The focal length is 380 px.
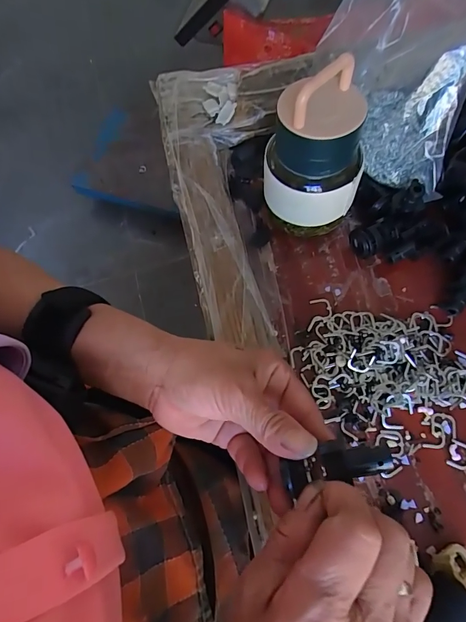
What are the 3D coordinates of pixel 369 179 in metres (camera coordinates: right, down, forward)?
(0.121, -0.116, 0.338)

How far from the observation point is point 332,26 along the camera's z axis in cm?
30.1

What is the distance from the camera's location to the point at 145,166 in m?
1.171

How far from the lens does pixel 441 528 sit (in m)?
0.266

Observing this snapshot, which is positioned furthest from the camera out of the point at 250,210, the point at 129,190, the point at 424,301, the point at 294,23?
the point at 129,190

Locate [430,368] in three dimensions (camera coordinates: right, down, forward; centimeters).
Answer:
(15.4, 4.5, 29.8)

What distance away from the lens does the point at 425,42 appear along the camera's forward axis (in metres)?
0.307

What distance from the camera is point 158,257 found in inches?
47.83

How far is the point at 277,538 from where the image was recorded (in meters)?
0.169

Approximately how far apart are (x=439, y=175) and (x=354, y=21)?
138 mm

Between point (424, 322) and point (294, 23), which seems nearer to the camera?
point (424, 322)

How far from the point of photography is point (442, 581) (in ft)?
0.789

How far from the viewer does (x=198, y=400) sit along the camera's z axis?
20.5 cm

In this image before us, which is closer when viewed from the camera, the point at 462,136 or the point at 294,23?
the point at 462,136

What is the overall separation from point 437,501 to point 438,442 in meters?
0.040

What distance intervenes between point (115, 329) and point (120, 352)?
0.017 m

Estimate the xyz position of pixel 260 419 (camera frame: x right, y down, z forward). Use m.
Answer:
(0.014, 0.055, 0.192)

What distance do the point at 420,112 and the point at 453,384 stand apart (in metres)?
0.209

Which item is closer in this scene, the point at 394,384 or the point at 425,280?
the point at 394,384

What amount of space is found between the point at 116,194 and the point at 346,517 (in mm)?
1255

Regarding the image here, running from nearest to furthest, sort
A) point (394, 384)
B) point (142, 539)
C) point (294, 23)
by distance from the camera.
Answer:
point (142, 539)
point (394, 384)
point (294, 23)

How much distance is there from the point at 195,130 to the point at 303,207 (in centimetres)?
15.7

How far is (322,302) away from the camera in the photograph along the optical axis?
0.327 metres
